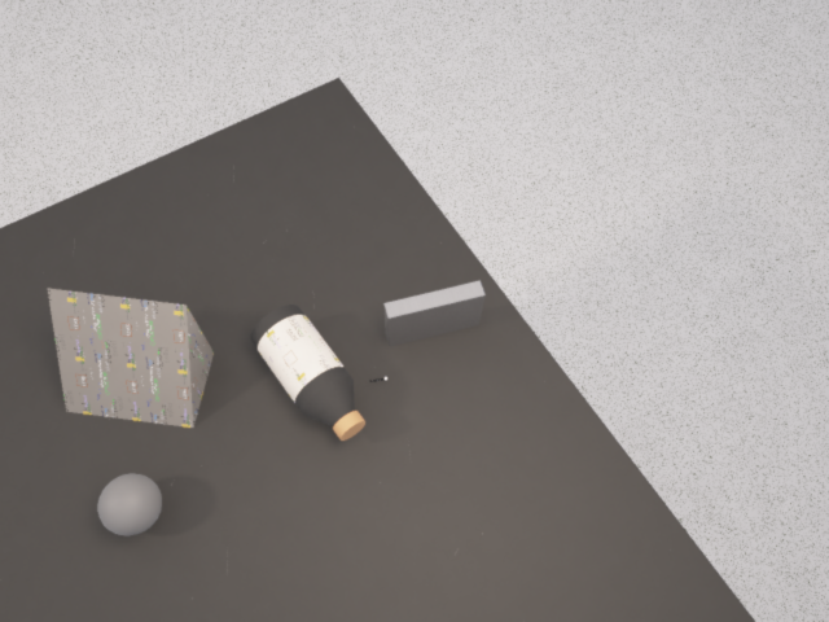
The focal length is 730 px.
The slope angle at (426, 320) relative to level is 90°.
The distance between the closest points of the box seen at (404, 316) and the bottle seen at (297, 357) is 5.9 cm.
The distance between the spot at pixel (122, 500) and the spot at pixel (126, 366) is 13.6 cm.
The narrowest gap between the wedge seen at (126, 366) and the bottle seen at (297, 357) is 4.6 cm.
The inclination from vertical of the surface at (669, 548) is 90°.
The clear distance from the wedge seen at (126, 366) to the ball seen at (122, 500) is 6.4 cm.
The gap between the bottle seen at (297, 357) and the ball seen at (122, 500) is 15.1 cm.
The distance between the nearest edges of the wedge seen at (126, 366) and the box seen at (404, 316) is 18.7 cm.
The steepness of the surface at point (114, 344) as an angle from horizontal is 53°.
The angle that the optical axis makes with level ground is 63°.
